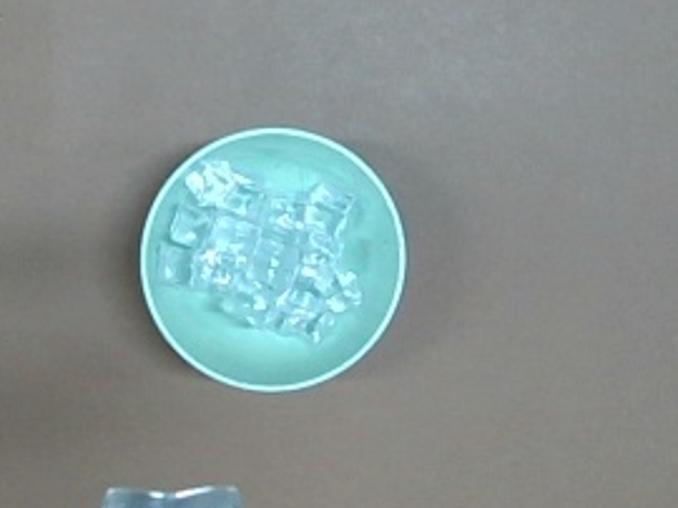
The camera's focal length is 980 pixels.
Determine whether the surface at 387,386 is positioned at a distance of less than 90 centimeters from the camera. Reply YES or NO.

YES.

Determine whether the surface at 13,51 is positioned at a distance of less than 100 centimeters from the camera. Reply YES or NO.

YES.

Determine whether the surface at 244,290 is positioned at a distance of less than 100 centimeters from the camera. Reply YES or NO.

YES.

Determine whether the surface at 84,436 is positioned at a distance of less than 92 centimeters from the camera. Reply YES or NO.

YES.

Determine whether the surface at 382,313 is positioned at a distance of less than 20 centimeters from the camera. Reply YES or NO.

NO.

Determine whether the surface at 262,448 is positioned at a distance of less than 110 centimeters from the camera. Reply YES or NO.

YES.

